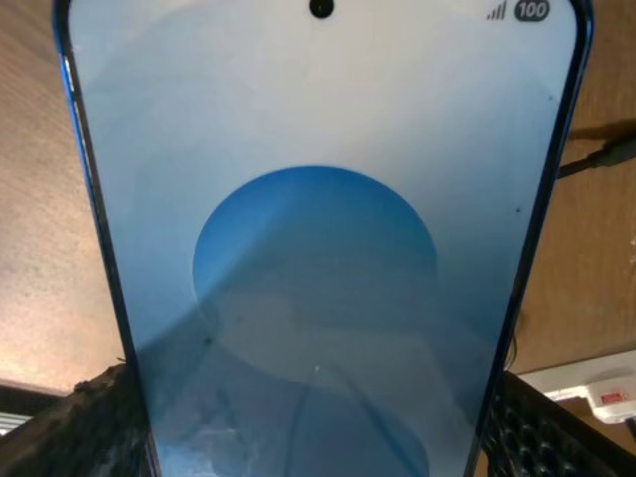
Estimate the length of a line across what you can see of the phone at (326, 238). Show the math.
True span ≈ 7.5 cm
Endpoints: (100, 238), (537, 238)
Apparent span = 537 − 100 = 437 px
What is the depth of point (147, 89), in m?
0.064
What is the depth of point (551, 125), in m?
0.065
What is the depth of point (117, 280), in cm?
7.8
